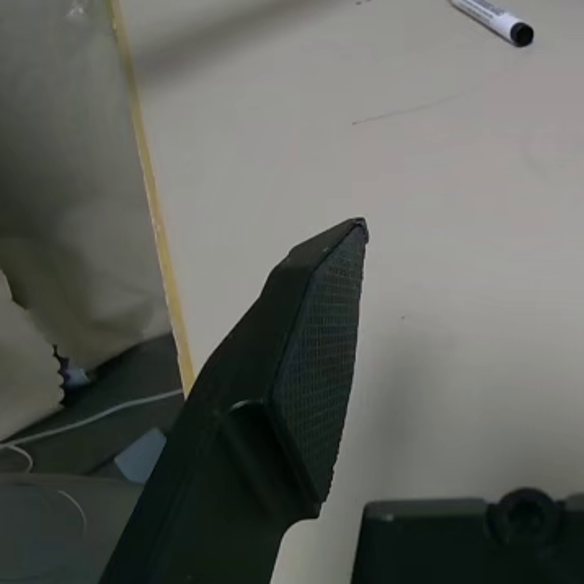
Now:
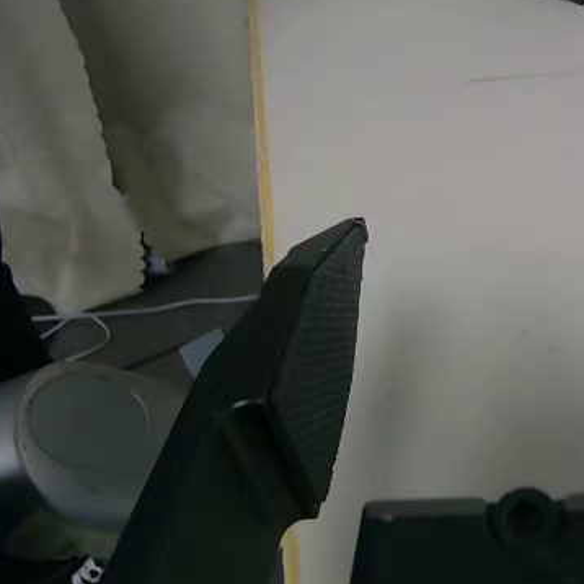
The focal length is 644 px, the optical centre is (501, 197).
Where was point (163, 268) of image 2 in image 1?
[84, 378]
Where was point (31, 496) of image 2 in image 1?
out of view
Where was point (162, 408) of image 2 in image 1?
[96, 503]
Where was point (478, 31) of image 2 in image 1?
[355, 78]
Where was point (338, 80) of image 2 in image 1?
[226, 145]
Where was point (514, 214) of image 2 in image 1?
[406, 235]
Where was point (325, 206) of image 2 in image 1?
[227, 261]
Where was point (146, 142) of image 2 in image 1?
[44, 250]
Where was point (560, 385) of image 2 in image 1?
[464, 375]
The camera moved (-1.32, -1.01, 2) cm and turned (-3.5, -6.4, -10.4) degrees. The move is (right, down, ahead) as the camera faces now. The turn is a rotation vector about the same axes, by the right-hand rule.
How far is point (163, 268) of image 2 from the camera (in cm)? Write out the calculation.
Same point in image 1: (84, 378)
Lens distortion: too large to triangulate
Depth by eye ≈ 109.4 cm
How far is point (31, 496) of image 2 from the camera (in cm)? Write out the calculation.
Same point in image 1: out of view, so can't triangulate
Depth by eye ≈ 26.4 cm
